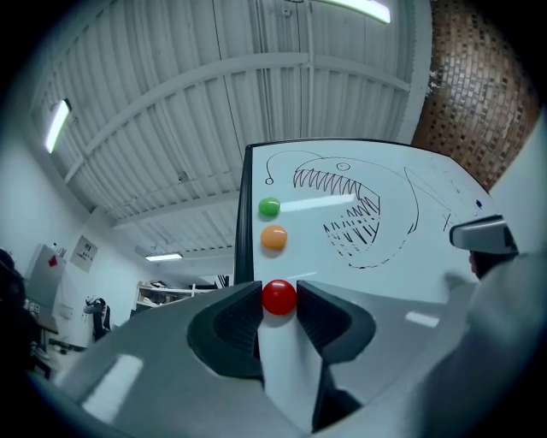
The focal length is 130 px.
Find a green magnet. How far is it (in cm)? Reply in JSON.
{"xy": [268, 207], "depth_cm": 16.8}
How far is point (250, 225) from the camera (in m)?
0.159
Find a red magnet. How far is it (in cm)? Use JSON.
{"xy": [279, 296], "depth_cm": 9.9}
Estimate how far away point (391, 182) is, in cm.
19.7
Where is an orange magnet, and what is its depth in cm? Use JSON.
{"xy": [274, 238], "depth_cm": 13.7}
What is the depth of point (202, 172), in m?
1.544
